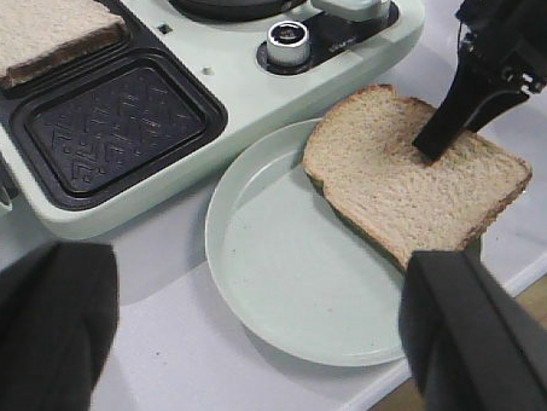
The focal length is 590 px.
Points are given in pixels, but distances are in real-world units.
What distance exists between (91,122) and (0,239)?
0.361ft

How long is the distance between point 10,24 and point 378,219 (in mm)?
333

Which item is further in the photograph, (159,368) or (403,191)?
(403,191)

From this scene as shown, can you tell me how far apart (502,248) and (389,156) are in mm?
100

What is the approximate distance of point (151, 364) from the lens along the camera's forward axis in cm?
38.6

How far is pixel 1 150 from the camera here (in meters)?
0.414

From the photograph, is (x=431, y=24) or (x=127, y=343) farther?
(x=431, y=24)

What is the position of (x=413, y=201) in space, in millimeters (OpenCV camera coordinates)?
(96, -3, 408)

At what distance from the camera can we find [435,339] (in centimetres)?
9.6

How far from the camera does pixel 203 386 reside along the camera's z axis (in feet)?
1.236

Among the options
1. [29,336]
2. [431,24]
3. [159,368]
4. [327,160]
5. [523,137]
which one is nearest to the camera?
[29,336]

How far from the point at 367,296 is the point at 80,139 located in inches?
9.05

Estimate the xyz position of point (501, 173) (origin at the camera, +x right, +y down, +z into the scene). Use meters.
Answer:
(0.153, -0.022, 0.400)

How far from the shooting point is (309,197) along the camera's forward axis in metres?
0.444

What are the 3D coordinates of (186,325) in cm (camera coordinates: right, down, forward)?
(-5.7, 7.9, 39.9)

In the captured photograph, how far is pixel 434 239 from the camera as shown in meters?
0.392

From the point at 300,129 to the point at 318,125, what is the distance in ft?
0.049

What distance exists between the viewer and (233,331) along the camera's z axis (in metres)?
0.395

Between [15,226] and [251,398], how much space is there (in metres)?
0.221

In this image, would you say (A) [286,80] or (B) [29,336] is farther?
(A) [286,80]

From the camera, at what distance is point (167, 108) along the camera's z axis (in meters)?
0.439

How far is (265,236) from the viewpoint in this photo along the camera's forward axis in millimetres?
428

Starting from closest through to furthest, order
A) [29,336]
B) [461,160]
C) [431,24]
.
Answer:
[29,336] → [461,160] → [431,24]
